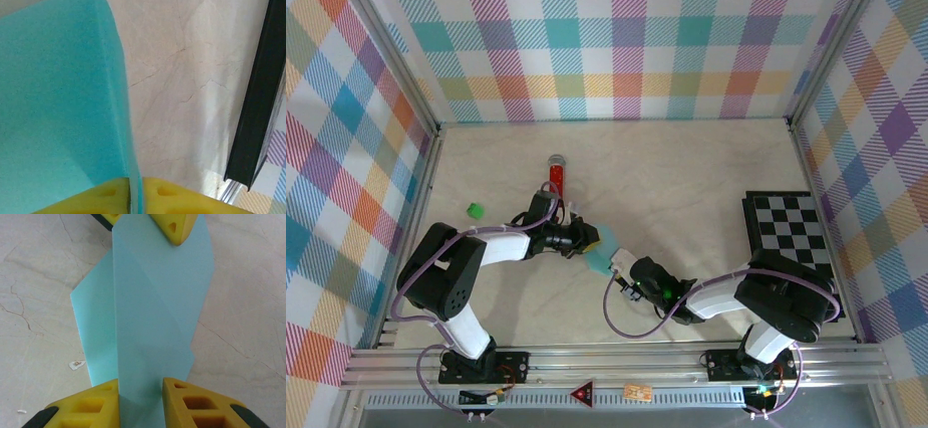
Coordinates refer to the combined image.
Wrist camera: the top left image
Would a 1 inch advance of the TCP along its approach vector fall short of the folded paper at pixel (16, 114)?
Answer: No
Operator question: how far should I jog the arm left/right and up/down to center on the folded paper at pixel (16, 114)?
Answer: 1.6 inches left, 0.8 inches up
